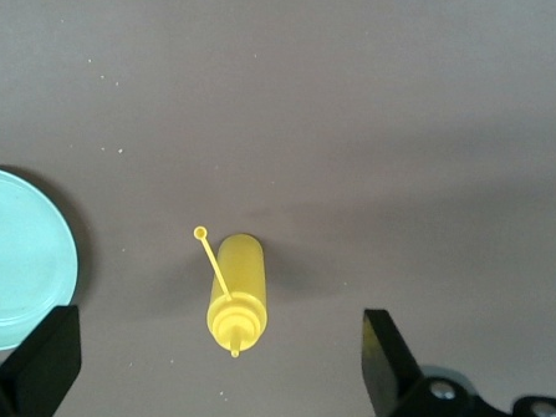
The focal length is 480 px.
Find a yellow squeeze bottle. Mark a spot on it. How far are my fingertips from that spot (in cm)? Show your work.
Where the fingertips would meet: at (226, 319), depth ≈ 16.4 cm
Yellow squeeze bottle: at (236, 309), depth ≈ 36.9 cm
Ahead = object depth − fingertip depth = 36.9 − 16.4 = 20.5 cm
Right of the fingertips ≈ -0.5 cm
Down from the fingertips ≈ 6.7 cm
Total distance = √(ahead² + right² + down²) = √(20.5² + (-0.5)² + 6.7²) = 21.6 cm
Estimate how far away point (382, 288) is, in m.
0.521
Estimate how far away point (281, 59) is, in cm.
48.2
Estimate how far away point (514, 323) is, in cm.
52.9
